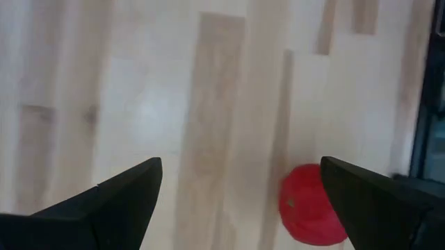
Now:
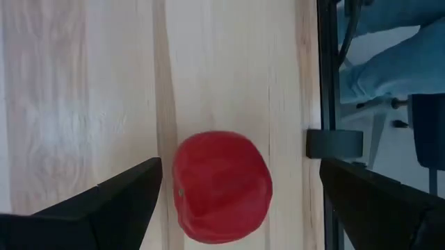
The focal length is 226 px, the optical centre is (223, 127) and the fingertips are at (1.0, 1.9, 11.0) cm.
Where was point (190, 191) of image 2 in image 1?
[299, 203]
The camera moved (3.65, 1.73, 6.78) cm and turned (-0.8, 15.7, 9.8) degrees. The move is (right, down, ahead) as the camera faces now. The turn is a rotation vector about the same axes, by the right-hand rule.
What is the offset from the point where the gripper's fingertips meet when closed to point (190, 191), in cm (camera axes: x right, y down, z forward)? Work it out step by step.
Same point in image 1: (299, 203)
Lens distortion: small
Without the rotation = (299, 203) rotated by (0.8, -15.7, -9.8) degrees = (245, 187)
Disparity in x = 245 − 190 = 55 px
Pixels from centre = 245 − 223 = 22 px
Depth = (focal length × move right − pixels from centre × move ahead) / disparity = (226 × 3.65 − 22 × 6.78) / 55 = (824.9 − 149.16) / 55 = 675.74 / 55 = 12.3 cm
Right of the camera = (x − centre x) × depth / focal length = (190 − 223) × 12.3 / 226 = -1.8 cm
Down from the camera = (y − centre y) × depth / focal length = (191 − 127) × 12.3 / 226 = 3.5 cm
From the fingertips = (right, down, depth) − fingertips = (-1.8, 3.5, 12.3) − (1.0, 1.9, 11.0) = (-2.8, 1.6, 1.3) cm
Between the fingers? no
